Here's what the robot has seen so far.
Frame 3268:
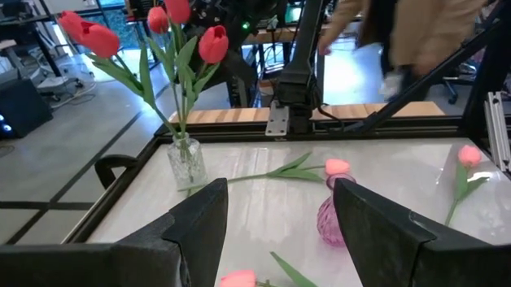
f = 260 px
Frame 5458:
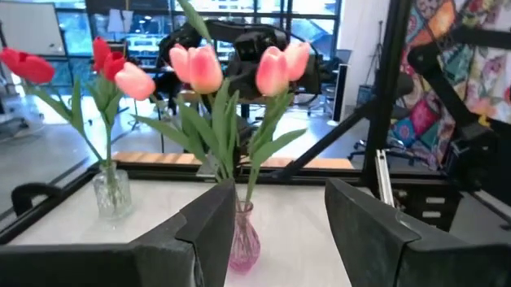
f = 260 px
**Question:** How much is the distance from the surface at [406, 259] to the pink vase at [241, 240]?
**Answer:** Roughly 36.7 cm.

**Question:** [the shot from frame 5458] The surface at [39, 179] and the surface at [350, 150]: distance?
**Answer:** About 304.9 cm.

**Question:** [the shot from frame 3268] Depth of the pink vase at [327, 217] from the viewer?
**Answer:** 36.2 cm from the camera.

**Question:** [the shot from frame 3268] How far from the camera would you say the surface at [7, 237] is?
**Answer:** Estimated at 159.6 cm.

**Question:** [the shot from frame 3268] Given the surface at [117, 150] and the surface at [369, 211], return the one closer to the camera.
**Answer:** The surface at [369, 211], by the look of it.

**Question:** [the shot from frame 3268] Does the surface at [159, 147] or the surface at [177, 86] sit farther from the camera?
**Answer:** It's the surface at [159, 147].

